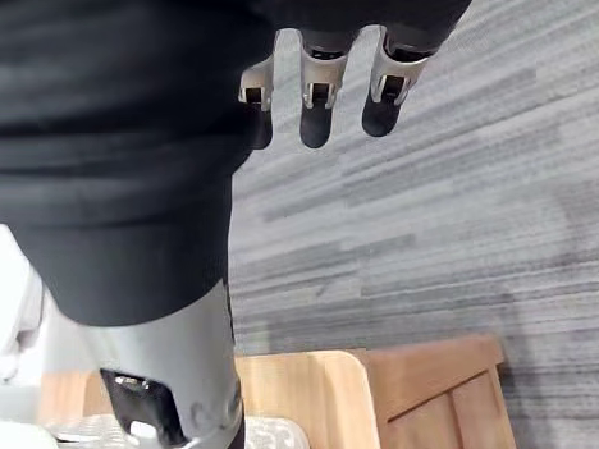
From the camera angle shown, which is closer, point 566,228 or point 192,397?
point 192,397

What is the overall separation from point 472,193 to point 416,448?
49.3cm

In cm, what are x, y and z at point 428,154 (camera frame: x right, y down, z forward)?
(23.3, -13.0, 71.7)

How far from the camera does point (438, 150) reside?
708 millimetres

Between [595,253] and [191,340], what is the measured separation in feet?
2.145

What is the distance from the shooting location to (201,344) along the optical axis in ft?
0.207

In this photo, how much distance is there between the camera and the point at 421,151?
72.5cm

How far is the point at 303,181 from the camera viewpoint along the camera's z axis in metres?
0.869

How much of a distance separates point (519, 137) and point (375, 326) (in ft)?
1.301

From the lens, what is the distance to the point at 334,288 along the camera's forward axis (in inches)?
30.86

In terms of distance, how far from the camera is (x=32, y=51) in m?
0.038

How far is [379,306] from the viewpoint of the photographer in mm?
725

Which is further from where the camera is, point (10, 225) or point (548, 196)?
point (548, 196)

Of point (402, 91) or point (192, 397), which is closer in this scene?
point (192, 397)

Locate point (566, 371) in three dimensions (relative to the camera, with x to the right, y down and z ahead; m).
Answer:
(0.361, 0.199, 0.558)

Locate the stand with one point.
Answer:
[387, 398]

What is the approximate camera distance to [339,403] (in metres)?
0.234

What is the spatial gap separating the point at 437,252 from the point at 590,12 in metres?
0.436
